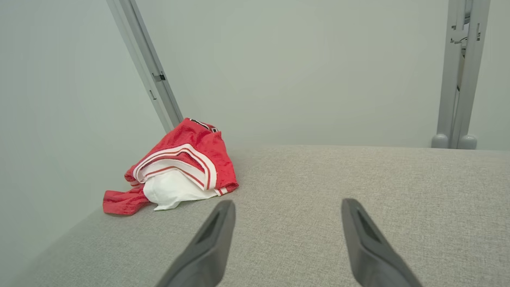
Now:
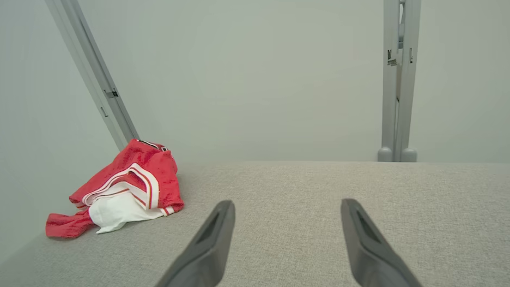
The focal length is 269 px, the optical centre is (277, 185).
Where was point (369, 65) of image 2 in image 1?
[429, 43]
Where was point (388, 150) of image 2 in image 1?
[444, 137]
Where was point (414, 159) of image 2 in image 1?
[474, 146]
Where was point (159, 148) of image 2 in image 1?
[210, 128]
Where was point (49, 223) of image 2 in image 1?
[106, 200]
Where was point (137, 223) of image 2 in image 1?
[190, 202]
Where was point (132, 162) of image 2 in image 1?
[184, 142]
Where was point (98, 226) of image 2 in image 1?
[155, 204]
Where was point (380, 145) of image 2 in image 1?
[435, 131]
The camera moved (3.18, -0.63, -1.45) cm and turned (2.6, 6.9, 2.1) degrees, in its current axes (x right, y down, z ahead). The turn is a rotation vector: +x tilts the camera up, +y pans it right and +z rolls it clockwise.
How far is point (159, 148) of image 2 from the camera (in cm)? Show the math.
Same point in image 1: (210, 128)
Lens distortion: small
Without the rotation = (210, 128) rotated by (-2.6, -6.9, -2.1) degrees = (173, 142)
Parallax in x = 173 − 159 = 14 px
Pixels from centre = 173 − 277 = -104 px
Depth = (focal length × move right − pixels from centre × move ahead) / parallax = (269 × 3.18 − (-104) × (-1.45)) / 14 = (855.42 − 150.8) / 14 = 704.62 / 14 = 50.3 cm
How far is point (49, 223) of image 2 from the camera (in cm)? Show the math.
Same point in image 1: (106, 200)
Lens distortion: too large to triangulate
Estimated depth ≈ 46.7 cm
